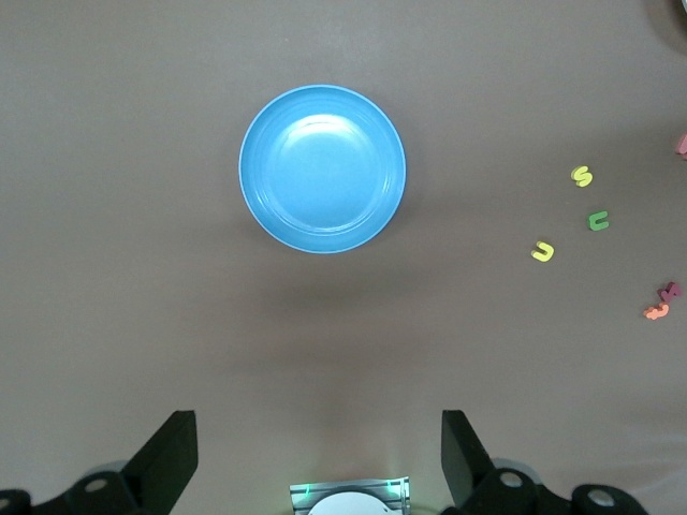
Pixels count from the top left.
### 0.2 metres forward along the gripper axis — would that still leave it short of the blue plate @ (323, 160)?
Yes

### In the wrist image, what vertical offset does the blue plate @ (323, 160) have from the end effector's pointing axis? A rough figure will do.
0.16 metres up

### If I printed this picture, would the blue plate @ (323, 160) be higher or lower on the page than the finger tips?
Higher

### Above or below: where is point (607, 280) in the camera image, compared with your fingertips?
Above

